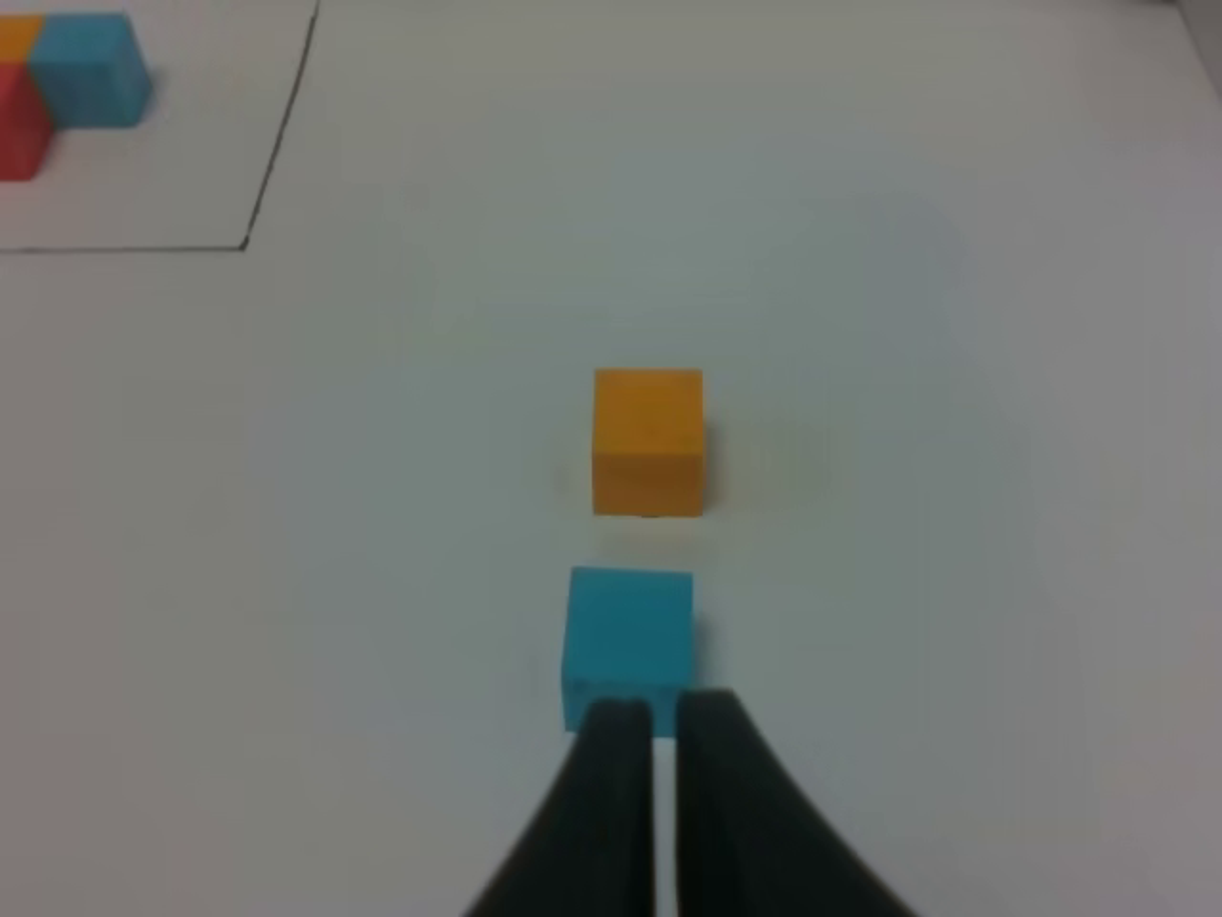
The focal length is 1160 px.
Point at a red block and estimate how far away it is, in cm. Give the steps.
Position in the image: (27, 128)
Endpoints: (26, 65), (26, 178)
Size in pixels = 178 - 65 = 113 px
Real size ≈ 5.2 cm
Distance = focal length * real size / size in pixels = 1160 * 5.2 / 113 = 53.4 cm
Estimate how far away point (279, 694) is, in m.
0.40
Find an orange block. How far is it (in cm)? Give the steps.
Position in the image: (646, 409)
Endpoints: (648, 369), (648, 514)
Size in pixels = 514 - 369 = 145 px
Real size ≈ 5.5 cm
Distance = focal length * real size / size in pixels = 1160 * 5.5 / 145 = 44.0 cm
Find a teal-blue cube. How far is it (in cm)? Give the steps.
Position in the image: (631, 635)
Endpoints: (565, 648), (694, 655)
Size in pixels = sqrt((694 - 565)^2 + (655 - 648)^2) = 129 px
Real size ≈ 4.1 cm
Distance = focal length * real size / size in pixels = 1160 * 4.1 / 129 = 36.9 cm
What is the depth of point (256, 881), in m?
0.36
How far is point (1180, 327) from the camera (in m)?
0.50
